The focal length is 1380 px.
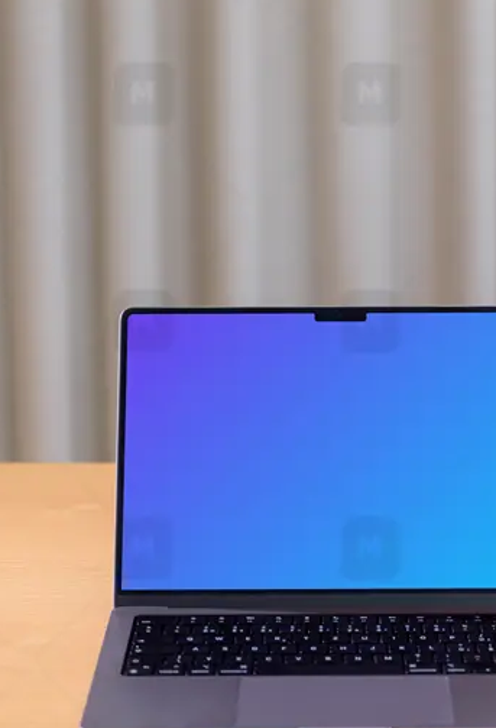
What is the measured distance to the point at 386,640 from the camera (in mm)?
939

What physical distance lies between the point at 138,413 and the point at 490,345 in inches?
10.7

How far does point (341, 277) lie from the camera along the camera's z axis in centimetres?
243

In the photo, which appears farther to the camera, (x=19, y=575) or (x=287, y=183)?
(x=287, y=183)

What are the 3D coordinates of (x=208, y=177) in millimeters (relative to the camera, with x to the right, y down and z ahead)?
(-69, -330, 2434)

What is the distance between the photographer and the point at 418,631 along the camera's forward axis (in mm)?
949

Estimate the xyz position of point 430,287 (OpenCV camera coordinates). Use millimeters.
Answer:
(324, -136, 2428)

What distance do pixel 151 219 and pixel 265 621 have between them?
153cm

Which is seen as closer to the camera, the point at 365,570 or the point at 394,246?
the point at 365,570

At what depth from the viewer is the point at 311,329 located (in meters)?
1.05

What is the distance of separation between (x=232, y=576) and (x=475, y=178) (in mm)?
1483

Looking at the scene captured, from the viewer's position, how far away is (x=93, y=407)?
2536 mm

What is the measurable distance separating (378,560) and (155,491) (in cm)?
17

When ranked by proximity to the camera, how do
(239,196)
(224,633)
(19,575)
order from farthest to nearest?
(239,196)
(19,575)
(224,633)

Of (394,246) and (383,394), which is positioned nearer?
(383,394)

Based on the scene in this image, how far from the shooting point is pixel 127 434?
40.7 inches

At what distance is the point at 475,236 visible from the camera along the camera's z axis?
7.79ft

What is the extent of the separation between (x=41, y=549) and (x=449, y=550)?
1.25ft

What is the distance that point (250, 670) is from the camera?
2.98 feet

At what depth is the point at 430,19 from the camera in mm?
2349

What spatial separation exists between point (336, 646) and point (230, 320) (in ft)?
0.86

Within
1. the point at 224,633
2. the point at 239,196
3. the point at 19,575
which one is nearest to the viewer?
the point at 224,633

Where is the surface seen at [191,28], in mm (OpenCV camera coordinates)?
(-98, -586, 2396)
